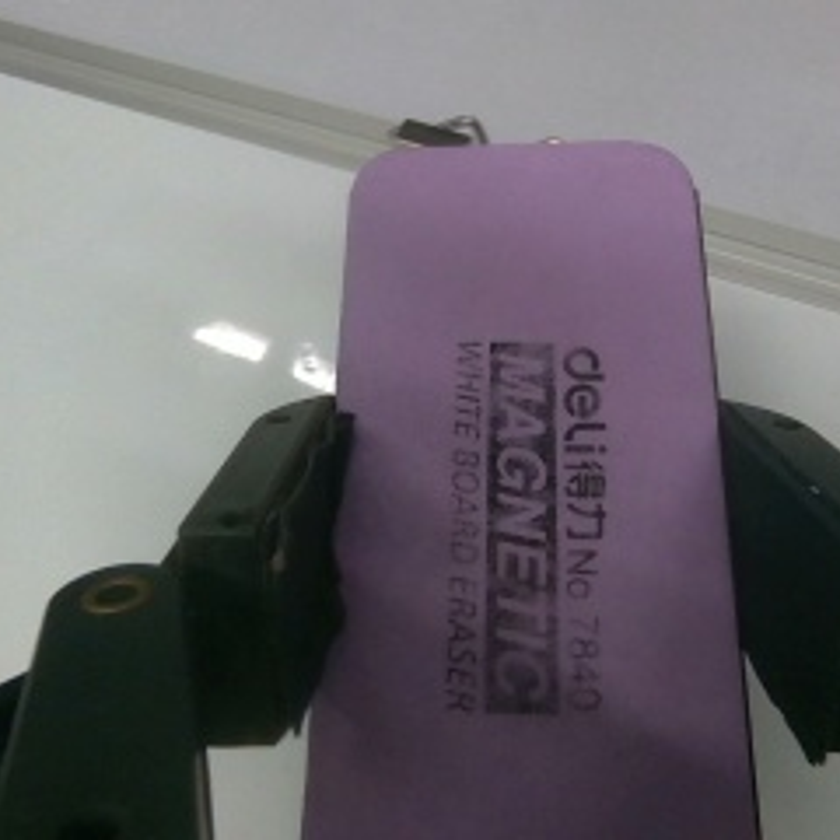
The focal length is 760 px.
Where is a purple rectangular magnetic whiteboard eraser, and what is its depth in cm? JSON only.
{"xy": [533, 694], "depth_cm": 7.7}
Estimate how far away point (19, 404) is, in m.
0.168
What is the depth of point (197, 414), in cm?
16.4
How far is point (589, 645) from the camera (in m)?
0.078
